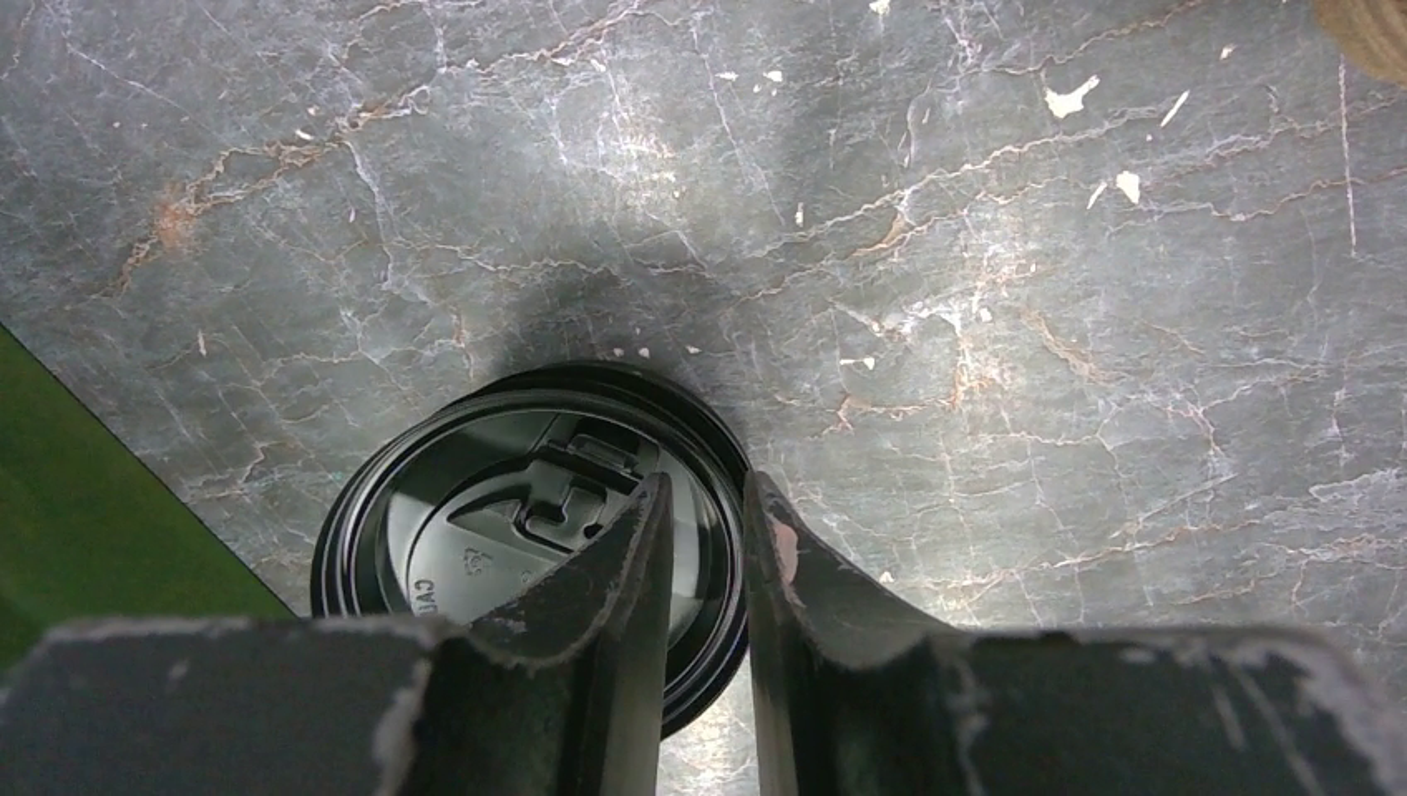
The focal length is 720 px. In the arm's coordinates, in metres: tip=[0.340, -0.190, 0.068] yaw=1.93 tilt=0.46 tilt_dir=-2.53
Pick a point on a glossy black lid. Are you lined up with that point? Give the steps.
Glossy black lid: pixel (481, 531)
Where the gripper would land: (723, 417)
Error right in the picture: about -0.059 m
Error up in the picture: about -0.025 m
Picture right, in the arm's axes = (cos(yaw), sin(yaw)) = (cos(1.93), sin(1.93)) = (-0.352, 0.936)
Picture up, in the arm's axes = (-sin(yaw), cos(yaw)) = (-0.936, -0.352)
Move = error right * picture right + error up * picture up = -0.059 * (-0.352, 0.936) + (-0.025) * (-0.936, -0.352) = (0.044, -0.046) m
Target = tip + move = (0.340, -0.190) + (0.044, -0.046) = (0.384, -0.236) m
Distance to move = sqrt(0.044^2 + (-0.046)^2) = 0.064 m
Lined up (within 0.02 m)? 0.064 >= 0.02, so no
